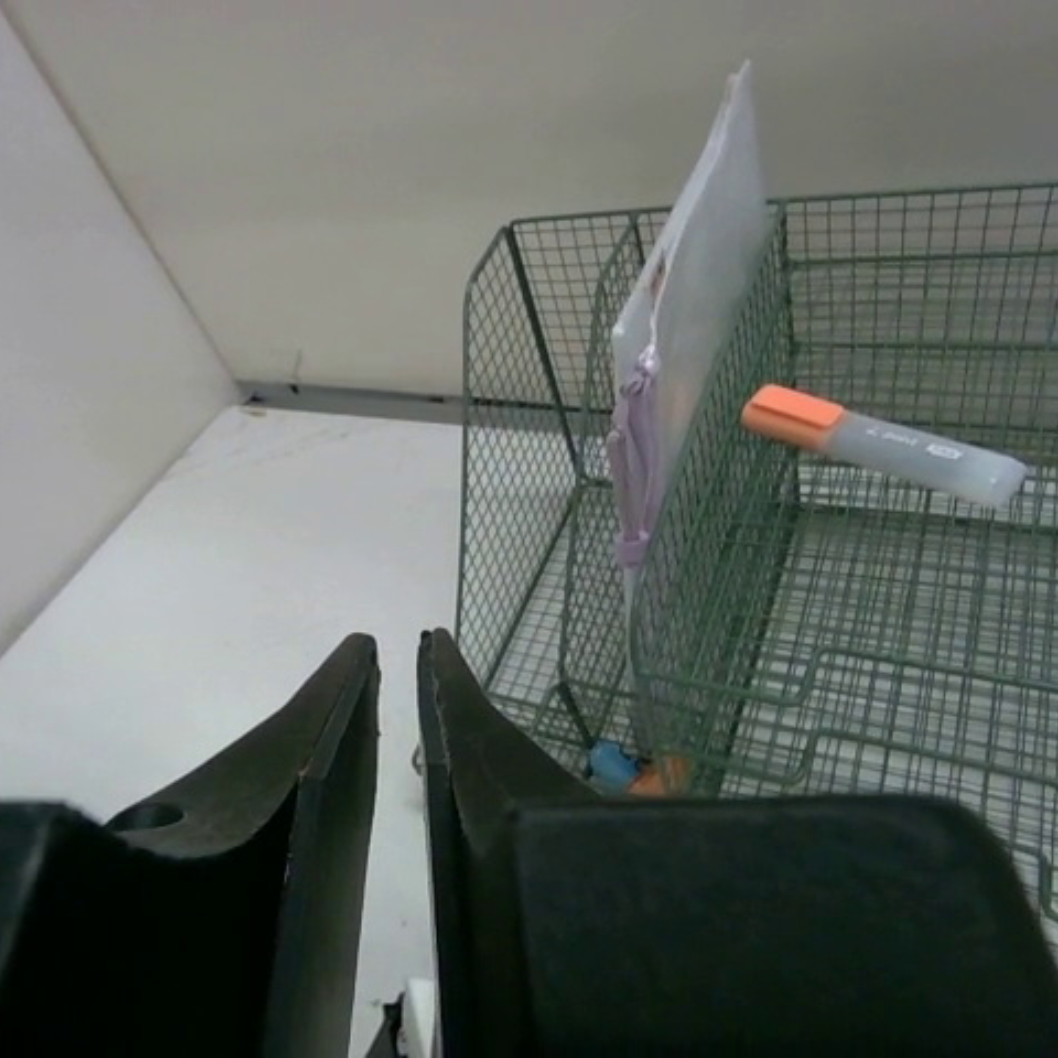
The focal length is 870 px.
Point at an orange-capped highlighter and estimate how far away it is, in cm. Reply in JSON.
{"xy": [981, 474], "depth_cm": 33.9}
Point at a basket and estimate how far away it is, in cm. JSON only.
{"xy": [849, 629], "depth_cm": 57.3}
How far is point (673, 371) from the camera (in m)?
0.36
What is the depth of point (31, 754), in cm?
74.0
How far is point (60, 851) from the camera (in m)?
0.04
